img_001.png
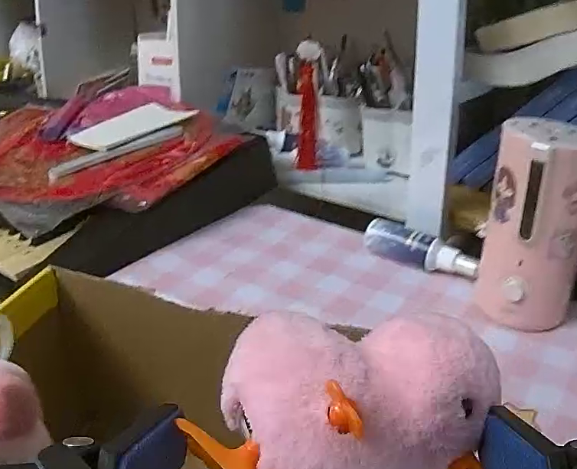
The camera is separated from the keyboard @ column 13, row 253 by 56.1 centimeters.
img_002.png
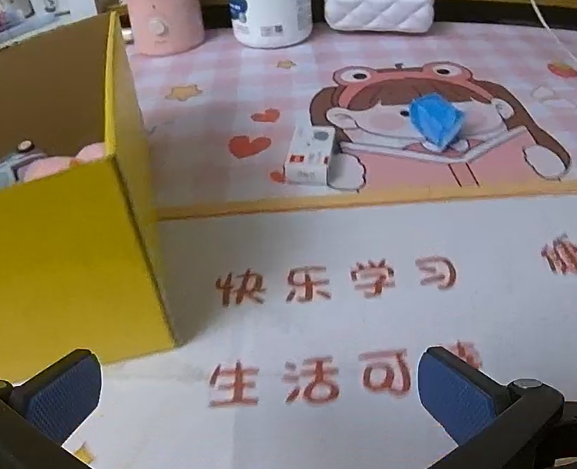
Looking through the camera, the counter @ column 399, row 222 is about 33.0 centimeters away.
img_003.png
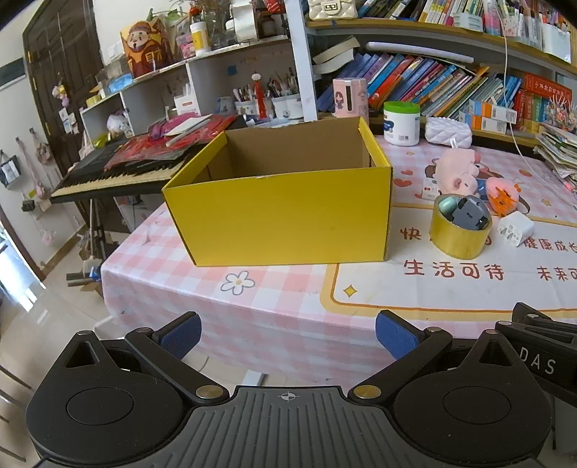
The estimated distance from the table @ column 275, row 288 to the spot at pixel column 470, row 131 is 61.0 centimeters.
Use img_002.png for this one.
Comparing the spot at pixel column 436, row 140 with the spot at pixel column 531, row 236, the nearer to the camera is the spot at pixel column 531, row 236.
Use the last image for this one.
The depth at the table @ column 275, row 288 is 29.9 centimeters.
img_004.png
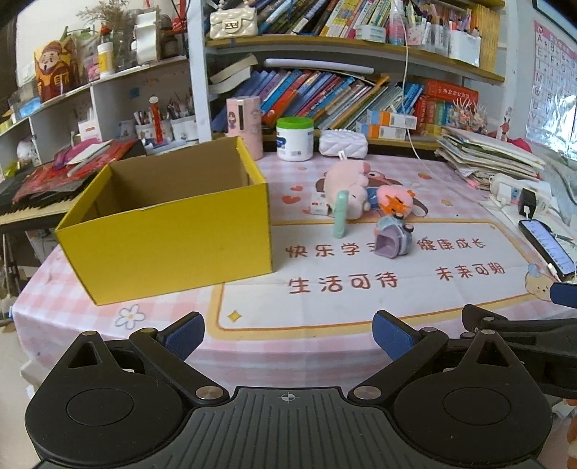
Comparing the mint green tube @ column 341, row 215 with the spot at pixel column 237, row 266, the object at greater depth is the mint green tube @ column 341, row 215.
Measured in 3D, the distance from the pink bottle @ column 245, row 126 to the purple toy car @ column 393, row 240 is 45.7 centimeters.
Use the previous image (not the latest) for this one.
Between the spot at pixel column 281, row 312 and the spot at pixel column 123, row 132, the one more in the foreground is the spot at pixel column 281, row 312.
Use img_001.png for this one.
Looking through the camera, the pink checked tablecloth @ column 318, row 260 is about 56.4 centimeters away.
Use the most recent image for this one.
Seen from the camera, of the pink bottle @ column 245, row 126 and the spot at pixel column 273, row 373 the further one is the pink bottle @ column 245, row 126.
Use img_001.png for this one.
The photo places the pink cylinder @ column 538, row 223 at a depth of 40.7 centimeters.
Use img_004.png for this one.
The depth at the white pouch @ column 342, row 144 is 64.1 centimeters.
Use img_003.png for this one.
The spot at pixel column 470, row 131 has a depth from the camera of 51.0 centimeters.
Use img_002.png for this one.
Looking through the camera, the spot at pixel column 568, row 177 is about 35.8 centimeters away.
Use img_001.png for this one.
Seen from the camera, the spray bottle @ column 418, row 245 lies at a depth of 53.5 centimeters.
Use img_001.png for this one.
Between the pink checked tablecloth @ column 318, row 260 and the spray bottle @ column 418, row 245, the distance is 9.9 centimeters.
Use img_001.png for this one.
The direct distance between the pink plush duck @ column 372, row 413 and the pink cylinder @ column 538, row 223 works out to 34.0 centimeters.
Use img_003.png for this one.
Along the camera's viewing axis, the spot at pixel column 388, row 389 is 6.0 centimeters out.
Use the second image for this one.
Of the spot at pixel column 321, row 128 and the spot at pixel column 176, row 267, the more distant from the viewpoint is the spot at pixel column 321, row 128.
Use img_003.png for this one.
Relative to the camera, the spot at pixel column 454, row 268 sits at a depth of 27.9 centimeters.
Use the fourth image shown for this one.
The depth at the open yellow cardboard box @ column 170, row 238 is 25.9 centimeters.
